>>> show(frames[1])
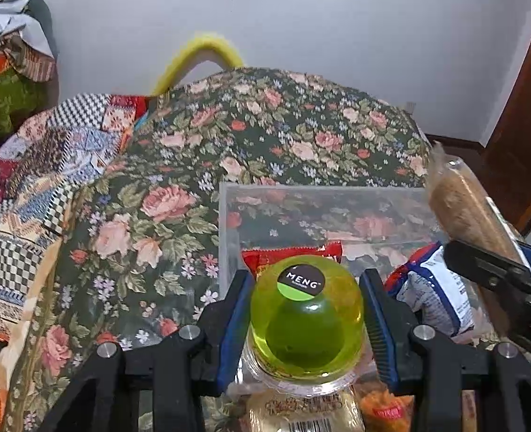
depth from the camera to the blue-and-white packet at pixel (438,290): 21.4 cm
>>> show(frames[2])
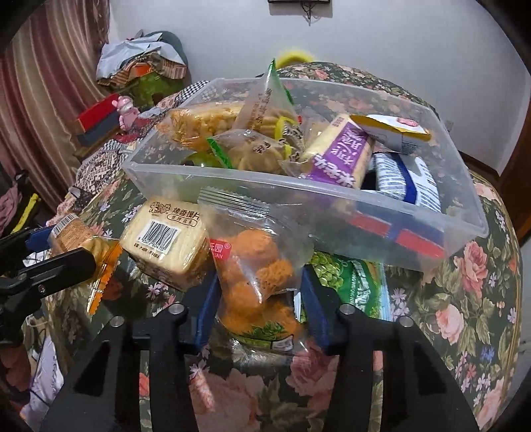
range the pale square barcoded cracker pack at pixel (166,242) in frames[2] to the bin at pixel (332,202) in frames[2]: 10.6 cm
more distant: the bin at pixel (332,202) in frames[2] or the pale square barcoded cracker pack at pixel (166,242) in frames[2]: The pale square barcoded cracker pack
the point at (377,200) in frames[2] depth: 8.5 cm
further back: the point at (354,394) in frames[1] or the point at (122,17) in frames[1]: The point at (122,17) in frames[1]
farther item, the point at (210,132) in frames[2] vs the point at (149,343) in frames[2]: The point at (210,132) in frames[2]
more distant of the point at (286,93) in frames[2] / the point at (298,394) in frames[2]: The point at (286,93) in frames[2]
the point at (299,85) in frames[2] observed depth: 17.9 cm
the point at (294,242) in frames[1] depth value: 28.6 cm
